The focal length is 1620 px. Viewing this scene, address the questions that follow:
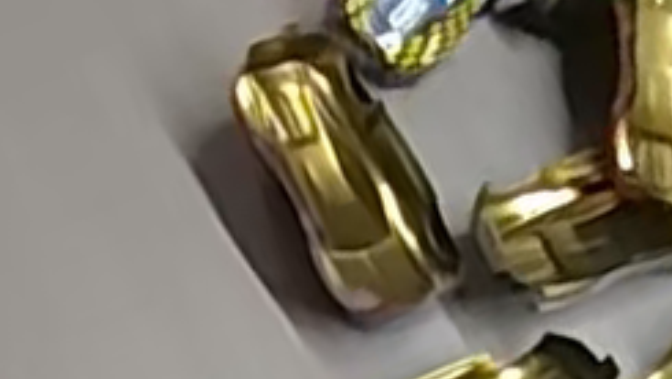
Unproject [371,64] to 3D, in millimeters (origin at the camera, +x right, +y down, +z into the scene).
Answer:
(8, -27, 357)

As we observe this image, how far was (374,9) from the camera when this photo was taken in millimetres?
355

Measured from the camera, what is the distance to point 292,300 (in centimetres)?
34.3

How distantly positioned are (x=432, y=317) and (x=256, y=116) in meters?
0.06

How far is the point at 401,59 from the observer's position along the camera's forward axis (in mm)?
357

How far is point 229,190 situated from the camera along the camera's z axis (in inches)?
13.91

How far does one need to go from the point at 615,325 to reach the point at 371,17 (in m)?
0.08

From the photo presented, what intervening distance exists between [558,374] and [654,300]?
2.8cm

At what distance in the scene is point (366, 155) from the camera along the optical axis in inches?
13.75

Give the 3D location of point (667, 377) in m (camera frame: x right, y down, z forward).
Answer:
(0.068, 0.038, 0.332)

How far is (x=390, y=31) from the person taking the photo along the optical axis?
35.6 cm

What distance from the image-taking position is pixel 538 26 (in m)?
0.37

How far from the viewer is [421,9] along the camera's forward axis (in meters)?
0.36

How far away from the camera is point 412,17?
1.174ft

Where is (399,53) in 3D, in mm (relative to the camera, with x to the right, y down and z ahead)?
(14, -30, 356)
